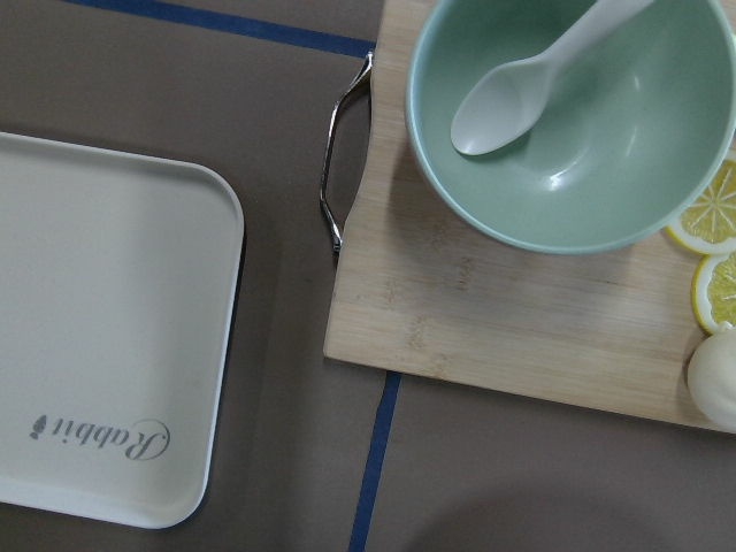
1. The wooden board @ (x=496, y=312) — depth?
0.301 metres
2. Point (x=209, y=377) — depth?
0.319 metres
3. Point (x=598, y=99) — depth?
0.267 metres
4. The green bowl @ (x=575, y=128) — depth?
0.274 metres
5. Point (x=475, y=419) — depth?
0.315 metres
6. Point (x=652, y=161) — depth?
0.243 metres
